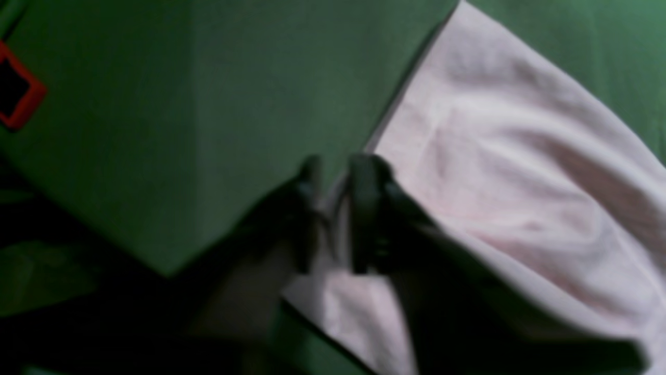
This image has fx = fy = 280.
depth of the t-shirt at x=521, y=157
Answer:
Roughly 15.5 cm.
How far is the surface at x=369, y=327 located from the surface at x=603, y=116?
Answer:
Best guess: 17.5 cm.
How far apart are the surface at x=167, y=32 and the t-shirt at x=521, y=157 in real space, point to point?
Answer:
approx 20.1 cm
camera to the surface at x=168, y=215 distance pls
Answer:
14.5 cm from the camera.
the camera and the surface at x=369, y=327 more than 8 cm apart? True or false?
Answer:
True
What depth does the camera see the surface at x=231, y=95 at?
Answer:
14.9 cm, roughly.
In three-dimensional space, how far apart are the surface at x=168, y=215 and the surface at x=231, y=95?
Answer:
Close to 7.1 cm.
